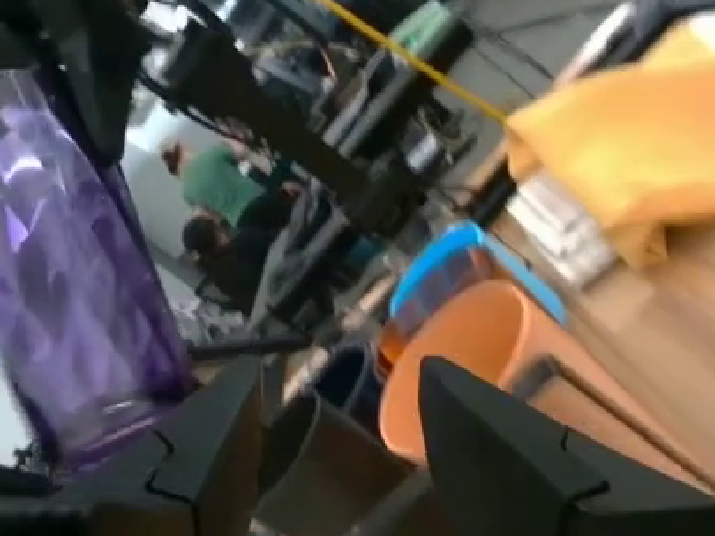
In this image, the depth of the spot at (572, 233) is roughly 510 mm.
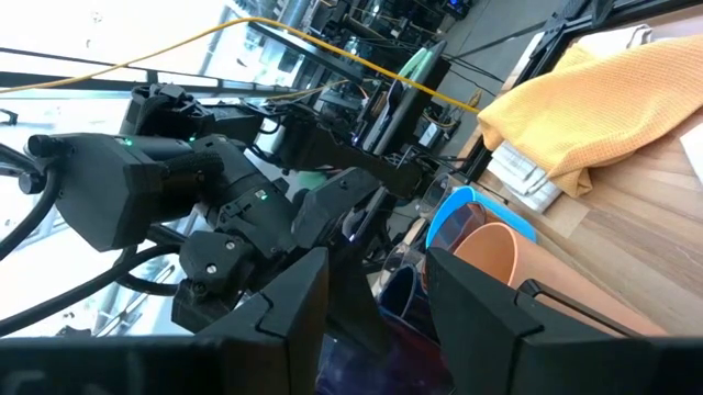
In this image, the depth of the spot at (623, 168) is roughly 373 mm.
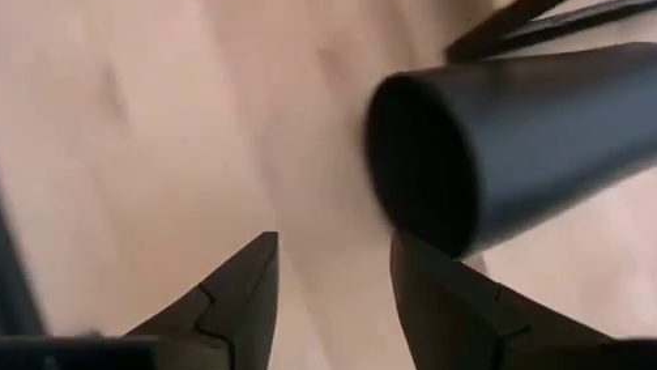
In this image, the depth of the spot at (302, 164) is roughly 198 mm.
